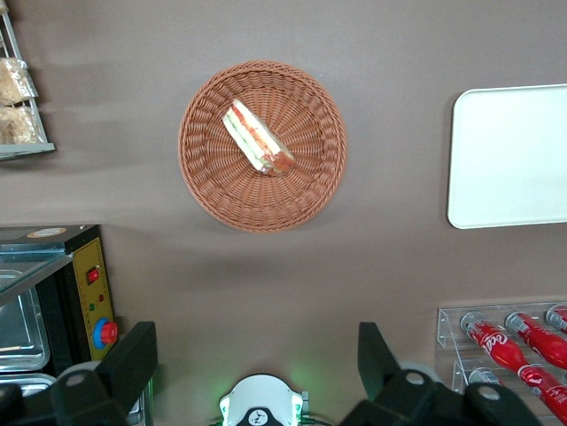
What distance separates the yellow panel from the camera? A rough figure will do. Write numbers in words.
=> Sixty-two centimetres
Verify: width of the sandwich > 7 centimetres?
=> No
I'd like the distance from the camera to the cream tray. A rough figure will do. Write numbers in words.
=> Sixty-six centimetres
